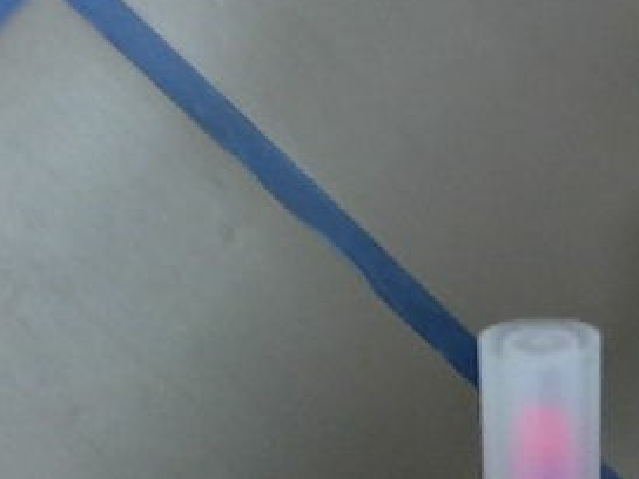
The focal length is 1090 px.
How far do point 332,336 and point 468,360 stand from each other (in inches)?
1.43

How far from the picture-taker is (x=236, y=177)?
0.282 m

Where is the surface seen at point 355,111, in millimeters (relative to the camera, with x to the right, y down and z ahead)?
(9, -32, 274)

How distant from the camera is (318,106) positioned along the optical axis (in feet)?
0.903

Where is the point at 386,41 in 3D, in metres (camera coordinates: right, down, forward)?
(0.017, -0.049, 0.270)

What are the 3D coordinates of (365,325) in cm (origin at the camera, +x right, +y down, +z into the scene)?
(1.2, 2.3, 28.6)

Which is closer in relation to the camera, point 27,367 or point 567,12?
point 567,12

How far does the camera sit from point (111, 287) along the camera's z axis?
0.292 meters

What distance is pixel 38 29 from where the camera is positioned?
11.02 inches

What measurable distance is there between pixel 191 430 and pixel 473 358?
0.078m

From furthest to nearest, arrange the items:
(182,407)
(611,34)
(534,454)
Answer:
(182,407), (611,34), (534,454)

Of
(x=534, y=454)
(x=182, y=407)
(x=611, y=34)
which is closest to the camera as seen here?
(x=534, y=454)

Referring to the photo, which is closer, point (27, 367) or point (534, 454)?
point (534, 454)

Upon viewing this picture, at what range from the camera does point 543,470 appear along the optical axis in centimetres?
14.3

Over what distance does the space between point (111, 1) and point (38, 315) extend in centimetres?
8.4

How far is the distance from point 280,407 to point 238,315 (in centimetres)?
2.7

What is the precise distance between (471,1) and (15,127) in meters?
0.119

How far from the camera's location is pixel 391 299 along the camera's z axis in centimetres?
28.3

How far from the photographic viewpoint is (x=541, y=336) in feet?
0.483

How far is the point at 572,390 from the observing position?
0.472 ft

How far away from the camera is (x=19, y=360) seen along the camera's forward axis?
11.79 inches

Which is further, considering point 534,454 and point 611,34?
point 611,34

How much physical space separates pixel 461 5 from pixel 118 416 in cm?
14.1
